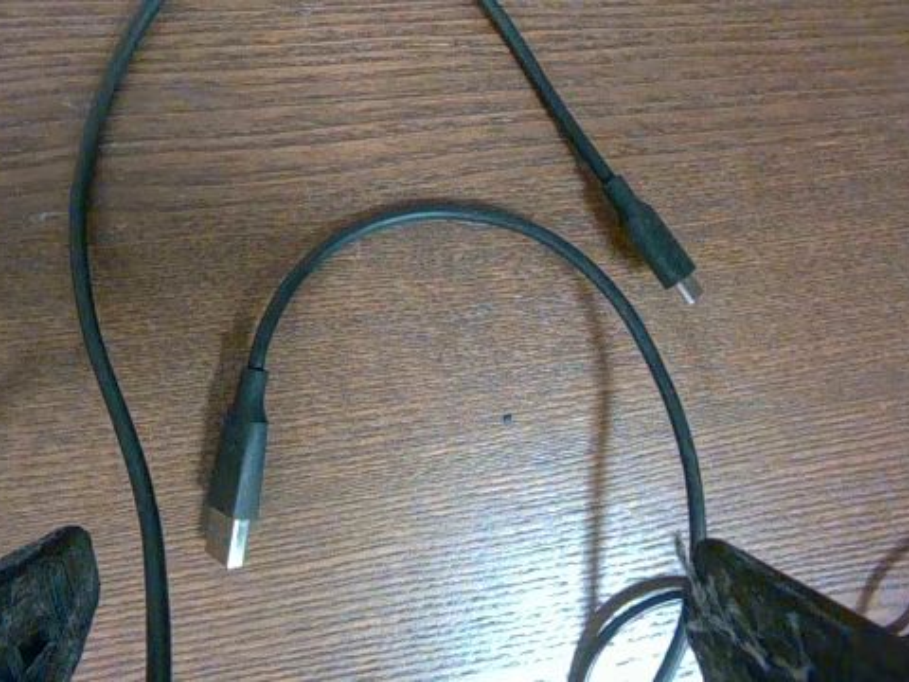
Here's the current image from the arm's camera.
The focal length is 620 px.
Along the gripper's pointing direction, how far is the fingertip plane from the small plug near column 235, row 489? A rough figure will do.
Roughly 2in ahead of the tips.
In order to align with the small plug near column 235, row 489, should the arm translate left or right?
It's left for the small plug near column 235, row 489.
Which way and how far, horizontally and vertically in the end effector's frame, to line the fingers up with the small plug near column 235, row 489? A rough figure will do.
Go 2in to the left and 1in down.
